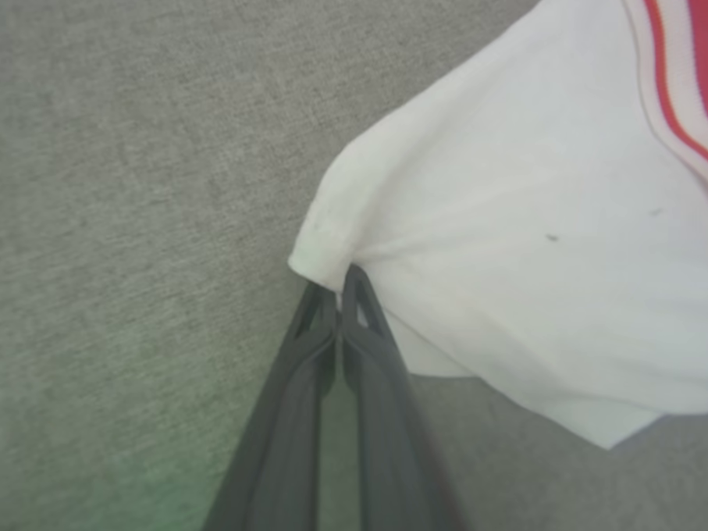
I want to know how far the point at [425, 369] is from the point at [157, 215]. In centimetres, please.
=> roughly 8.2 cm
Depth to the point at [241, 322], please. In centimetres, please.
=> 9.7 cm from the camera.
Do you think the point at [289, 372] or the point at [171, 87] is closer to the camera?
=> Pretty sure it's the point at [289, 372].
